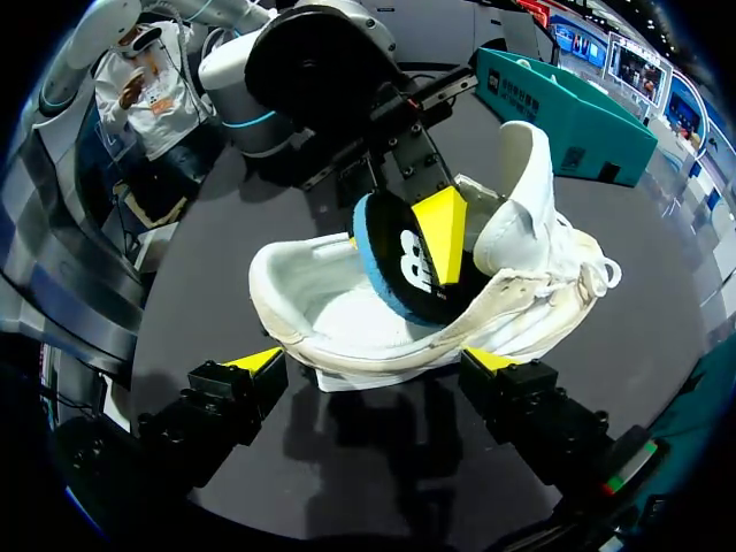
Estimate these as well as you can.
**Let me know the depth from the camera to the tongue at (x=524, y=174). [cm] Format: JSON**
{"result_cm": 7.0}

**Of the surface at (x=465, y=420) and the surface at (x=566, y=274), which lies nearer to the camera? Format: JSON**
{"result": "surface at (x=566, y=274)"}

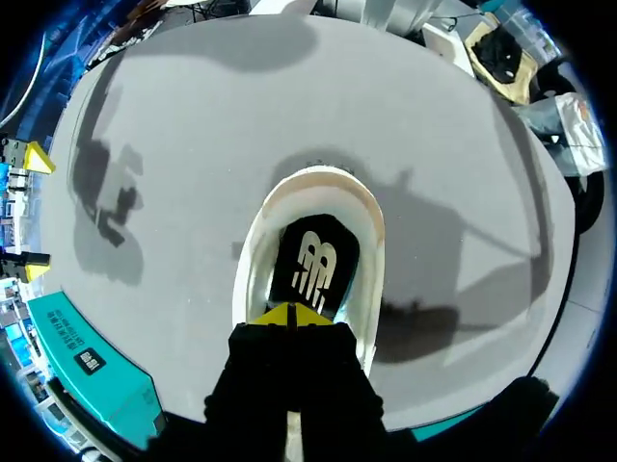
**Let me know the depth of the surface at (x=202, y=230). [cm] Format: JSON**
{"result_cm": 18.9}

